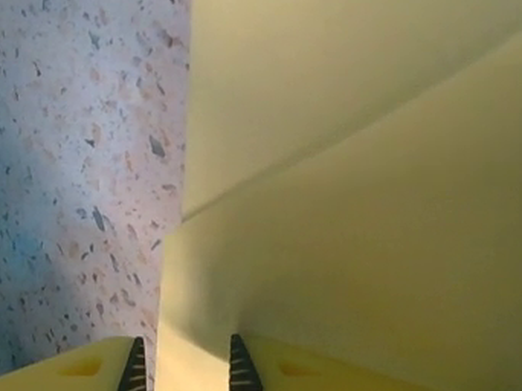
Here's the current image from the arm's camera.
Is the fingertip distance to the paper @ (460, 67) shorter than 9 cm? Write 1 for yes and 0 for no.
1
